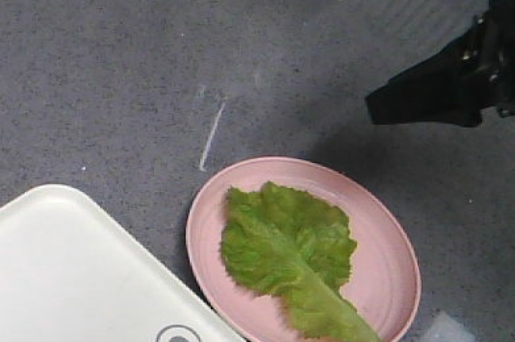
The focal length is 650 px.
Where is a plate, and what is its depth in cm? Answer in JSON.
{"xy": [383, 286], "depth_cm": 53.8}
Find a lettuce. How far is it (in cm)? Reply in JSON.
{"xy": [287, 247], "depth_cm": 52.0}
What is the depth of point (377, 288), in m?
0.54
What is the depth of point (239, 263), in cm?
51.7
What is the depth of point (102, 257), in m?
0.50
